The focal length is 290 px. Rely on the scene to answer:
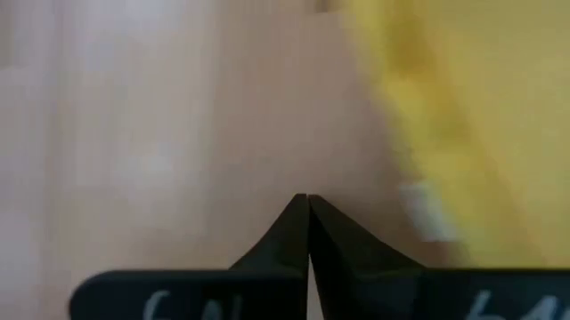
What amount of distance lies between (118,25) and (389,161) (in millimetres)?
150

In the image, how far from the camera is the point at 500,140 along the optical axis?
88 millimetres

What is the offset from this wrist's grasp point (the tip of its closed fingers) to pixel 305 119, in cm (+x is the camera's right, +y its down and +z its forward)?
(-0.3, -3.4, 0.3)

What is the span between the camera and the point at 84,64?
0.520 ft

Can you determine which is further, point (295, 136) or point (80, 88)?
point (80, 88)

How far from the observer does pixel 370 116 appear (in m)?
0.10

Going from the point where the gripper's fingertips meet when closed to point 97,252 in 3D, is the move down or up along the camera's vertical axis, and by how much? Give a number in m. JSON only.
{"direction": "down", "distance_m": 0.032}

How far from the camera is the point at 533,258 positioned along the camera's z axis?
3.37 inches

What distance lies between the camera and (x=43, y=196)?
173 mm

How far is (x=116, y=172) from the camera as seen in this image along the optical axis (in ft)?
0.49

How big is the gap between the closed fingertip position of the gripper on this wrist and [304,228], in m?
0.04

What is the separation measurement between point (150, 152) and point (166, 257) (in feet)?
0.17

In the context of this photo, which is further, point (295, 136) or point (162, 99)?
point (162, 99)

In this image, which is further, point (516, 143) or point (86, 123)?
point (86, 123)

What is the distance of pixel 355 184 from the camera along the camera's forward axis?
0.10 metres

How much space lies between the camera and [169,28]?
5.35 inches

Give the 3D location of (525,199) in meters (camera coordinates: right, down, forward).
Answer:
(0.072, 0.012, 0.086)

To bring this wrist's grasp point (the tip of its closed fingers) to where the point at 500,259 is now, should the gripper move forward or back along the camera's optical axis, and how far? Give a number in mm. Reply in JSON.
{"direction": "back", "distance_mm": 20}

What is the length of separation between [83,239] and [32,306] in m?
0.07

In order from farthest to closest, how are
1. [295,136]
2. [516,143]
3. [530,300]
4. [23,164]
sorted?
[23,164] > [295,136] > [516,143] > [530,300]

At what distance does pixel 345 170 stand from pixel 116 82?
127 millimetres

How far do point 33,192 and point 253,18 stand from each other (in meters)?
0.17

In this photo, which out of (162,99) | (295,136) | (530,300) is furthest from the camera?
(162,99)

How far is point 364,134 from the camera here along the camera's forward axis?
0.341ft

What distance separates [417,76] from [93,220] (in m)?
0.17

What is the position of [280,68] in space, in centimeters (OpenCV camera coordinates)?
(-0.2, -3.6, 11.5)

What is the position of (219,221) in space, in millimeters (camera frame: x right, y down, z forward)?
(-29, 28, 127)
